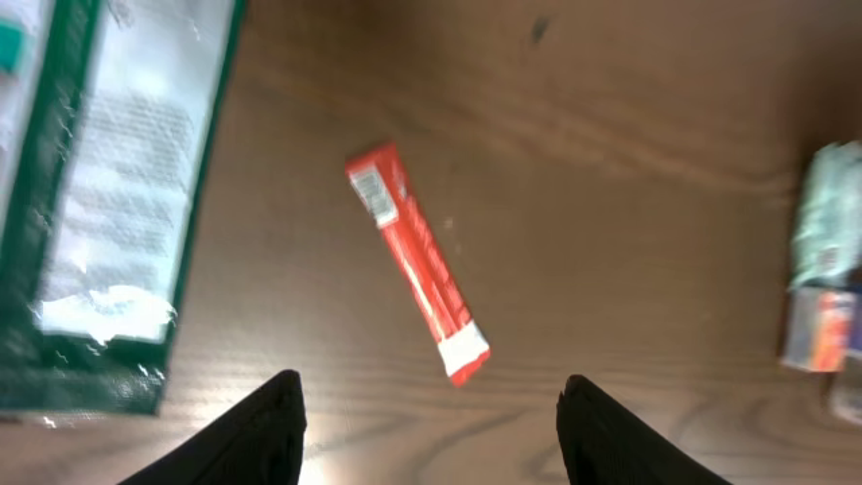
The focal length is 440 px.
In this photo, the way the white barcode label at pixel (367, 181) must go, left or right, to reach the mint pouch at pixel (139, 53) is left.
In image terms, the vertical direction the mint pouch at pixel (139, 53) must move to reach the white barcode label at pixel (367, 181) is down.
